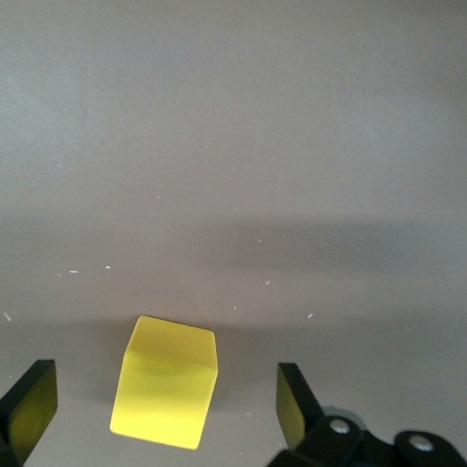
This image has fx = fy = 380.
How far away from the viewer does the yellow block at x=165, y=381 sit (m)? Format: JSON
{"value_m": 0.194}
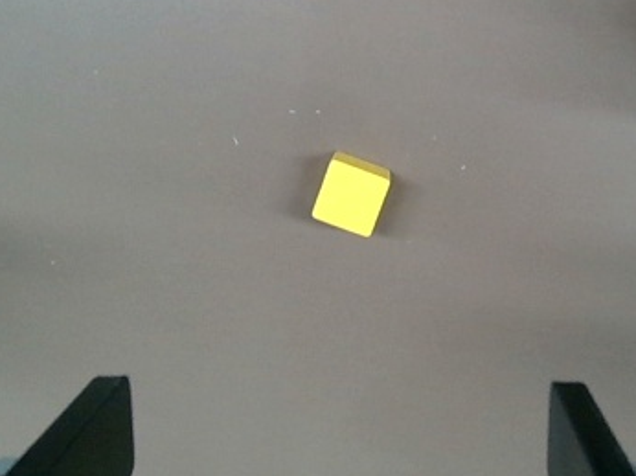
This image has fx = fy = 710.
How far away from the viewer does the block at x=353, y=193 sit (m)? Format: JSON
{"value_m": 0.557}
